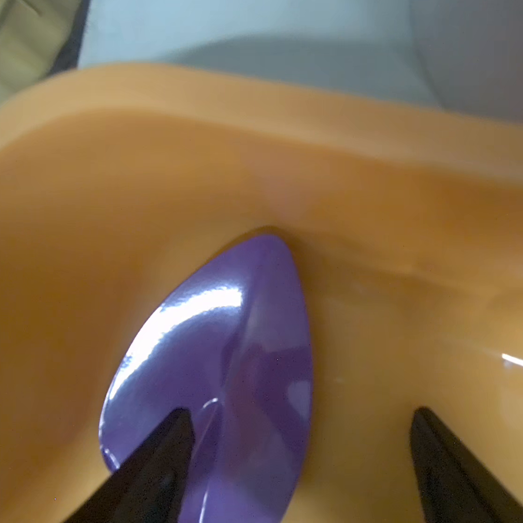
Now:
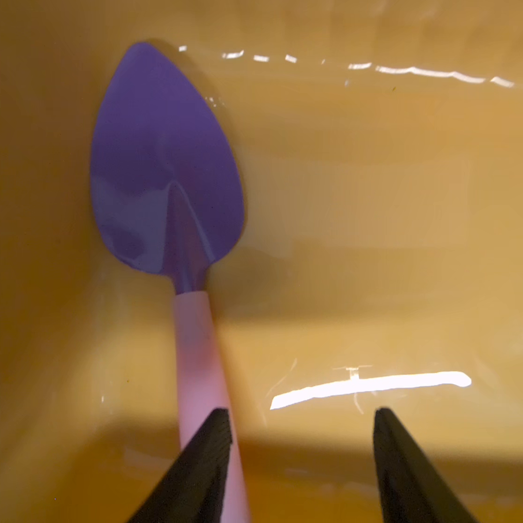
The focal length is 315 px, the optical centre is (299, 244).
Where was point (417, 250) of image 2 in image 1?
out of view
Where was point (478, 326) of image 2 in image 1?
out of view
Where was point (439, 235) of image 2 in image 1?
out of view
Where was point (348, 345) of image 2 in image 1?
out of view
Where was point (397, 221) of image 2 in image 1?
out of view
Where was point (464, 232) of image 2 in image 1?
out of view
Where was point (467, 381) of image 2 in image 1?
out of view
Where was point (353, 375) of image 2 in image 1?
out of view
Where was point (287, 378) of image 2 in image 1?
out of view
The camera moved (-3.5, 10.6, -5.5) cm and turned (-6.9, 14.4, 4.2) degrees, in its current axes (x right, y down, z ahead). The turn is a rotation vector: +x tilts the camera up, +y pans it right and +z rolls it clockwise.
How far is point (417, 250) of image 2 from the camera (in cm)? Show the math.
Same point in image 1: out of view, so can't triangulate
Estimated depth: about 16.3 cm
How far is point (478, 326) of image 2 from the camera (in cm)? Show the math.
Same point in image 1: out of view, so can't triangulate
Estimated depth: about 16.4 cm
